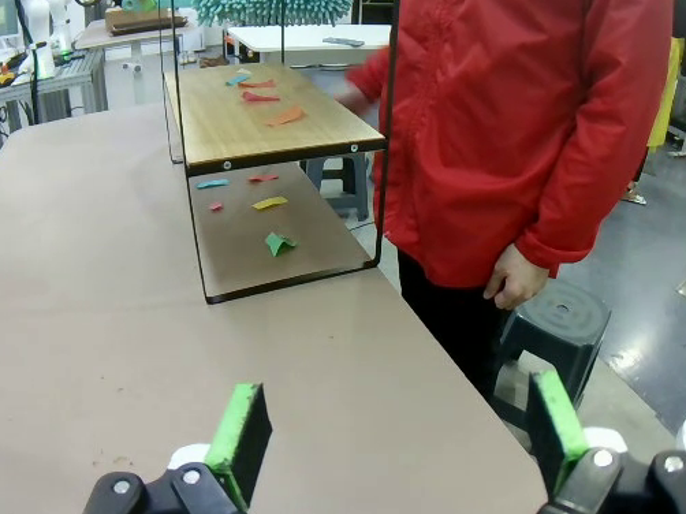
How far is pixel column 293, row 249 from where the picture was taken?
Along the camera's viewing axis, pixel column 293, row 249 is 61.5 centimeters out.
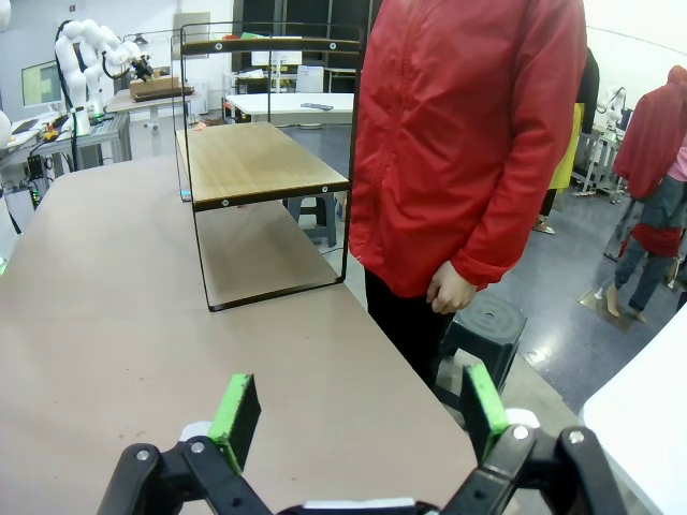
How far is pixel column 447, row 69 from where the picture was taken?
Along the camera's viewing axis, pixel column 447, row 69 is 50.2 centimeters out.
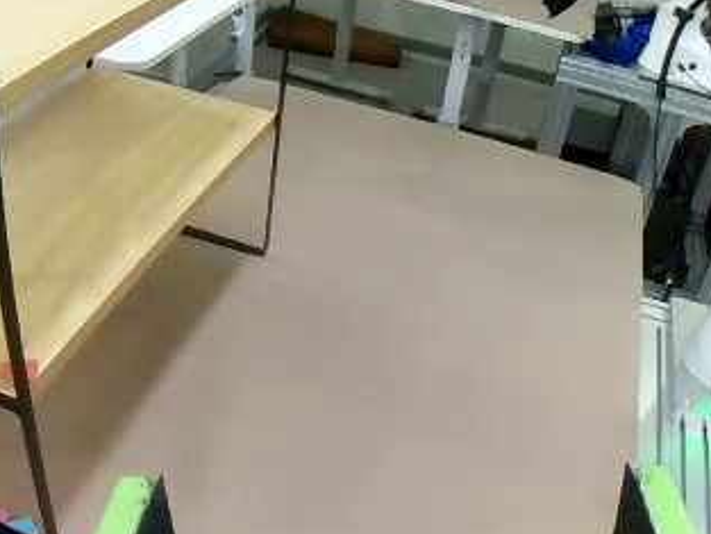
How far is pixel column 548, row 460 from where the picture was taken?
Along the camera's viewing axis, pixel column 548, row 460 is 66.7 centimeters out.
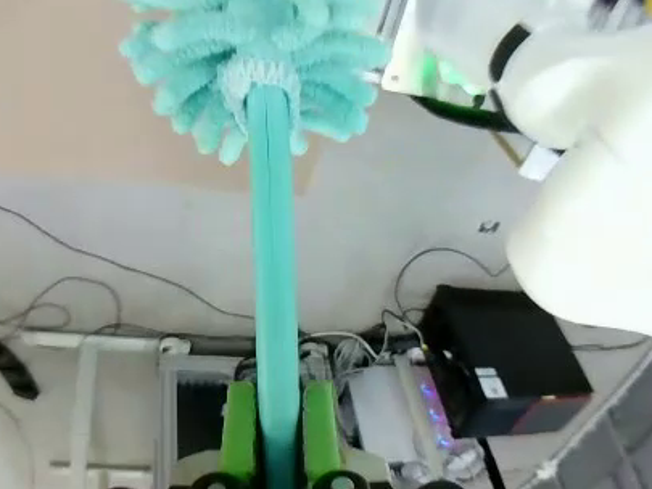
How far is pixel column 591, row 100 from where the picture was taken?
Along the camera's viewing axis, pixel column 591, row 100 is 39.2 centimeters out.
